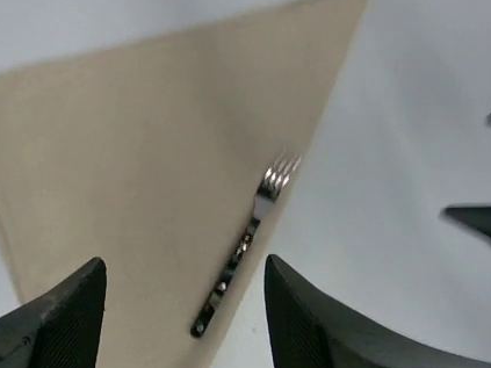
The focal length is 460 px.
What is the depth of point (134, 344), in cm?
44.9
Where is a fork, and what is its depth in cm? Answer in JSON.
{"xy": [276, 178], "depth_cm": 49.3}
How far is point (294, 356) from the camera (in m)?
0.103
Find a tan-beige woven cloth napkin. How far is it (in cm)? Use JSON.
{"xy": [127, 154], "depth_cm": 47.1}
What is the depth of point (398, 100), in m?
0.530
